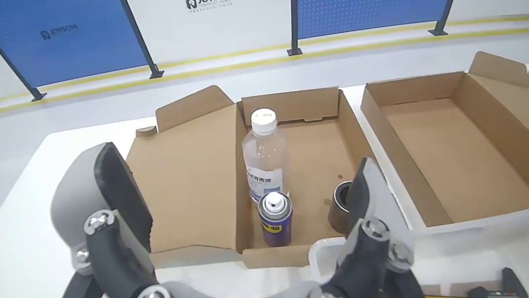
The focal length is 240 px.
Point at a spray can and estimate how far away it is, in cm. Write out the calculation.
Position in the image: (274, 206)
Edge pixels: (260, 218), (291, 218)
Span in the image = 291 - 260 = 31 px
True span ≈ 3.9 cm
Distance from the camera = focal length × true span / span in the image = 240 × 3.9 / 31 = 30.2 cm
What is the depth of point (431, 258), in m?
0.31
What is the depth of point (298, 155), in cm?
46.2
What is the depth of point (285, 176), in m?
0.33
